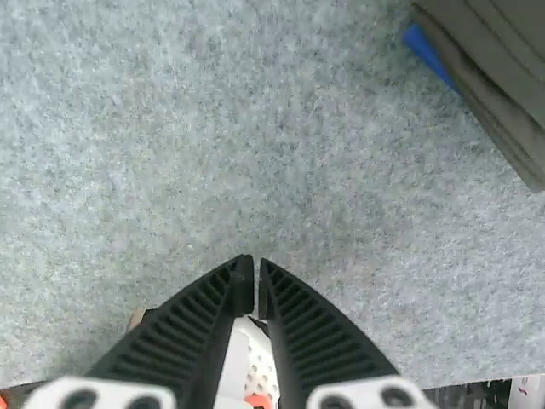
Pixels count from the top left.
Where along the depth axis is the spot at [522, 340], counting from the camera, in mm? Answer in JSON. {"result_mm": 248}
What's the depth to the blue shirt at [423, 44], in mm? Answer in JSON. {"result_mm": 168}
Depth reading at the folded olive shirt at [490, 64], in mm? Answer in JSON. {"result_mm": 151}
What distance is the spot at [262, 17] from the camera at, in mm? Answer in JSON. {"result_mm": 175}
